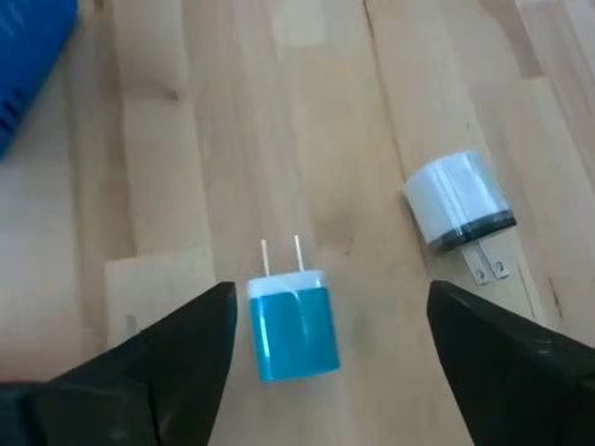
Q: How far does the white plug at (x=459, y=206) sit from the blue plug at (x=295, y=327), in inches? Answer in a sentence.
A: In the real scene, the blue plug at (x=295, y=327) and the white plug at (x=459, y=206) are separated by 3.0 in, point to point.
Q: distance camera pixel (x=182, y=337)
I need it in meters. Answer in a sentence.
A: Seen from the camera, pixel (x=182, y=337) lies at a depth of 0.071 m.
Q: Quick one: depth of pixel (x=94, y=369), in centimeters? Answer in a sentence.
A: Pixel (x=94, y=369) is at a depth of 6.0 cm.
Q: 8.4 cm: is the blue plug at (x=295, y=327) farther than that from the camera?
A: Yep
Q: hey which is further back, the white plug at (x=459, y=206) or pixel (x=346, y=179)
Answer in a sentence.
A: Looking at the white plug at (x=459, y=206) and pixel (x=346, y=179), the one further back is pixel (x=346, y=179).
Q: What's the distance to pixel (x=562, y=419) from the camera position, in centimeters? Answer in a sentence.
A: From the lens, pixel (x=562, y=419) is about 6.0 cm away.
